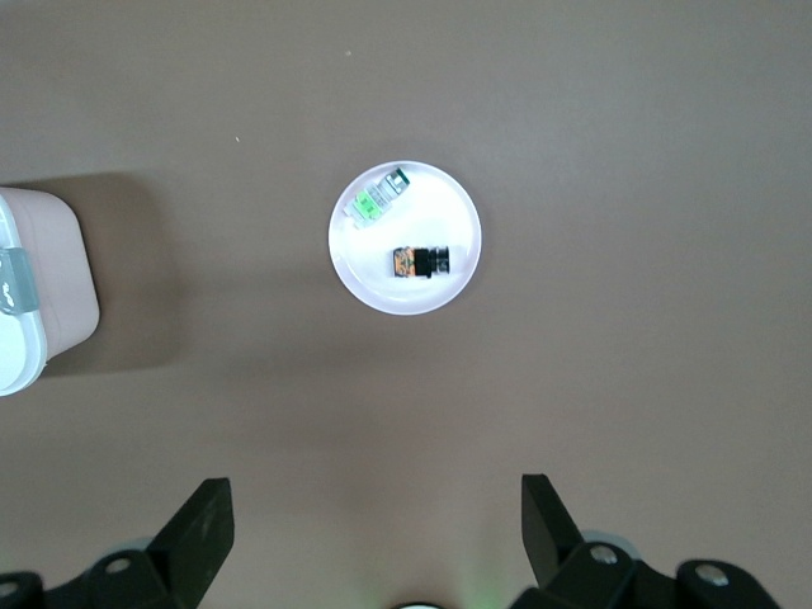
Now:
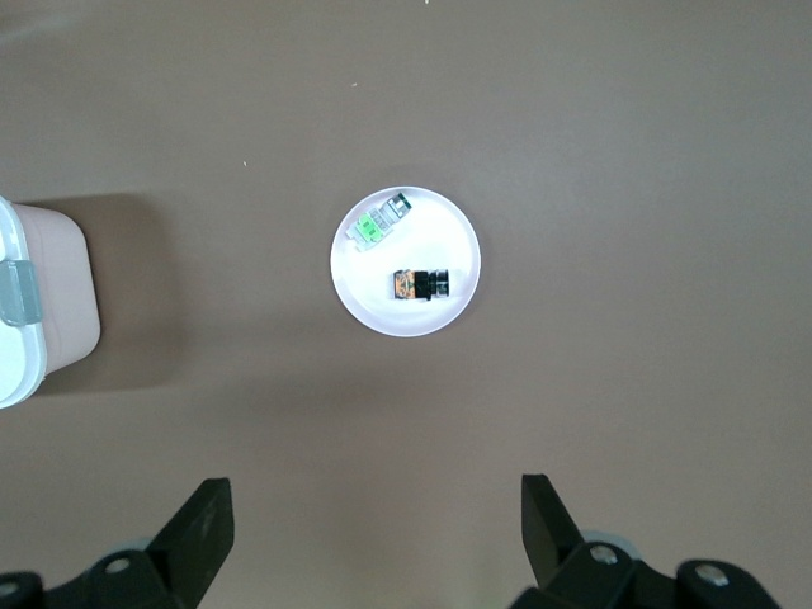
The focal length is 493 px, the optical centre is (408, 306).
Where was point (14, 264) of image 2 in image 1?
[7, 252]
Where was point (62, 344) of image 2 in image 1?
[61, 329]
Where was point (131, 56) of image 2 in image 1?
[112, 25]
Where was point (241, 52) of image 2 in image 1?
[228, 20]
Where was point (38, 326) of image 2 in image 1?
[36, 314]
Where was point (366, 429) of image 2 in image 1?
[368, 405]
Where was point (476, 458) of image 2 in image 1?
[477, 432]
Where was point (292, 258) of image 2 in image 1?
[289, 236]
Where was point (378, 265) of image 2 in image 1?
[377, 243]
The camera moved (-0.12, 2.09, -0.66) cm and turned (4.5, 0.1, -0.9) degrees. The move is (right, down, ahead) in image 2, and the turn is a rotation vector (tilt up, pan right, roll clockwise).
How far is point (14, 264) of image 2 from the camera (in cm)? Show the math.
Match in image 1: (7, 252)
Lens distortion: small
Without the rotation = (7, 252) rotated by (-4.5, -0.1, 0.9) degrees = (9, 285)
Disparity in y = 285 - 264 = 21 px
Pixels from centre = 285 - 306 = -21 px
Depth = (focal length * move down - pixels from centre * move ahead) / disparity = (493 * 2.09 - (-21) * (-0.66)) / 21 = (1030.37 - 13.86) / 21 = 1016.51 / 21 = 48.4 cm
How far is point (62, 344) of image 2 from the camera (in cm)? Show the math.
Match in image 1: (61, 329)
Lens distortion: small
Without the rotation = (61, 329) rotated by (-4.5, -0.1, 0.9) degrees = (57, 363)
Disparity in y = 363 - 344 = 19 px
Pixels from centre = 363 - 306 = 57 px
Depth = (focal length * move down - pixels from centre * move ahead) / disparity = (493 * 2.09 - 57 * (-0.66)) / 19 = (1030.37 - (-37.62)) / 19 = 1067.99 / 19 = 56.2 cm
